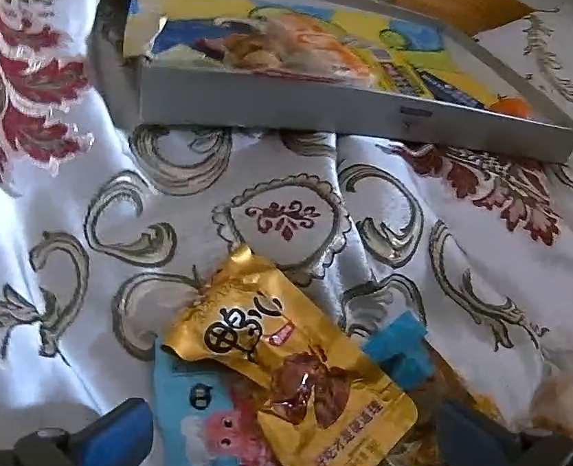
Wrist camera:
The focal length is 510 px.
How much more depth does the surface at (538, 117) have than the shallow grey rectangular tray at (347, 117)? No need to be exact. My estimate is 114 millimetres.
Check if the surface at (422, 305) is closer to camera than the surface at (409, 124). yes
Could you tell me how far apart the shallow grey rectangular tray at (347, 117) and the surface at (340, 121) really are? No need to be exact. Estimated: 5 millimetres.
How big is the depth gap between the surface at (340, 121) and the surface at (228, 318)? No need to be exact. Roughly 115 millimetres.
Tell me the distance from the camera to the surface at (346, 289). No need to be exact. Its depth is about 229 millimetres.
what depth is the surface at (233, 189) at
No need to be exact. Roughly 276 millimetres from the viewpoint.
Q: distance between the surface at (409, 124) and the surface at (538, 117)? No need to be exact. About 186 millimetres.
